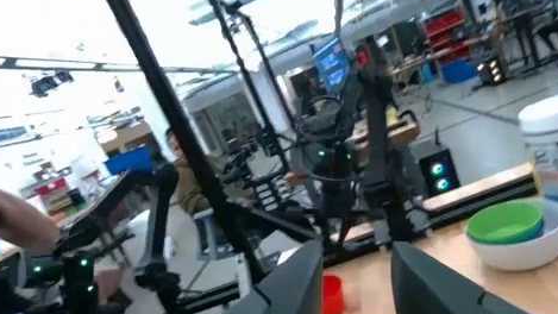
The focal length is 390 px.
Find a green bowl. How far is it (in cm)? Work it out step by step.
Location: (507, 224)
Opposite edges: (468, 223), (541, 223)
Apparent span = 541 - 468 = 73 px
True span ~ 12.5 cm
Distance = focal length * true span / apparent span = 390 * 12.5 / 73 = 66.8 cm
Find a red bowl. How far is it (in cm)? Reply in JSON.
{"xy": [332, 308], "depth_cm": 70.1}
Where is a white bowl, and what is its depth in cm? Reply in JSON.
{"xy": [522, 256], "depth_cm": 59.3}
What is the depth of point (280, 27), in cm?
518.4
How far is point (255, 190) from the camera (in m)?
2.359
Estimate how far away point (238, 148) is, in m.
2.378
